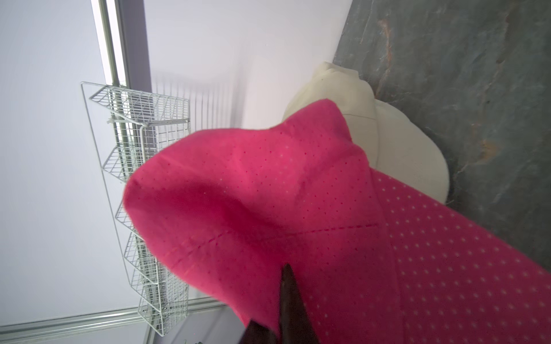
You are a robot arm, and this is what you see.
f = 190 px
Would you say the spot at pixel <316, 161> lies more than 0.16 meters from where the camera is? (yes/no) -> no
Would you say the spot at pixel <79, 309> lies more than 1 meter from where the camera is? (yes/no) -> no
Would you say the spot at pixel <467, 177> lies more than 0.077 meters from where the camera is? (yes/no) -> yes
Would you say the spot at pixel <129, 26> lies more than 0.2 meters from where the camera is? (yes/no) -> yes
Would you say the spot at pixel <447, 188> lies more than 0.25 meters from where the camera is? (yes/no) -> no
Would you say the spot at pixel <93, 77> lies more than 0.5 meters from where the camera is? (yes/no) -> no
